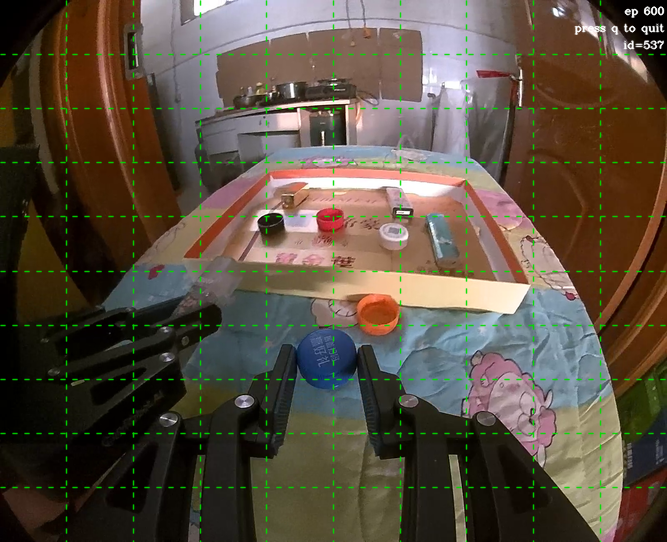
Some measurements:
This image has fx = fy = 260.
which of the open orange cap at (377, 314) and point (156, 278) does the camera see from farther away point (156, 278)
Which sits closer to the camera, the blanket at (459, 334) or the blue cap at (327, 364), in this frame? blue cap
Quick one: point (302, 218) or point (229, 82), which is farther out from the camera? point (229, 82)
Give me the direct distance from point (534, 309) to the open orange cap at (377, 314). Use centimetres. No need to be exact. 15
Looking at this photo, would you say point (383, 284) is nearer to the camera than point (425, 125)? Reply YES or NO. YES
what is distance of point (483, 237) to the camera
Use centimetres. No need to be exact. 25
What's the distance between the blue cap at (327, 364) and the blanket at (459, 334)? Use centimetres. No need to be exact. 11
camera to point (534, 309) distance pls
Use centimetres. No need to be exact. 18
